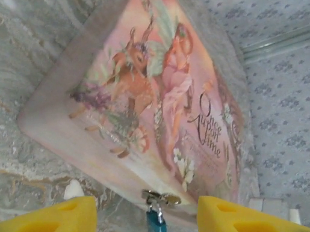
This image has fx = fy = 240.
[INFO] the padlock @ (158, 229) ahead of fingertips along the tool axis: 7.0 cm
[INFO] lateral and vertical end effector move to the padlock @ (158, 229): right by 1.0 cm / down by 9.6 cm
